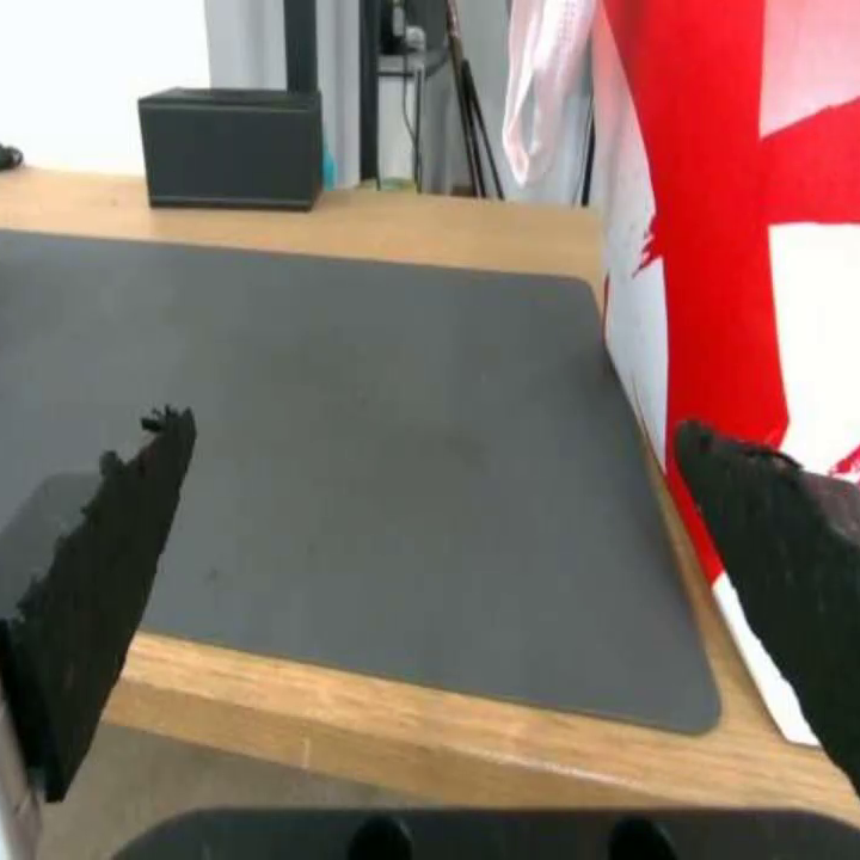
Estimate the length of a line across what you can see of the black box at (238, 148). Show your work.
True size ≈ 21.2 cm
Edge pixels: (144, 147), (322, 150)
Size in pixels = √((322 − 144)² + (150 − 147)²) = 178 px
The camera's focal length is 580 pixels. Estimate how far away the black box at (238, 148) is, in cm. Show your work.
Distance from the camera = focal length × true size / size in pixels = 580 × 21.2 / 178 = 69.1 cm
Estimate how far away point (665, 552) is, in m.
0.287
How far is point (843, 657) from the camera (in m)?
0.085
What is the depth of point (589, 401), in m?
0.390
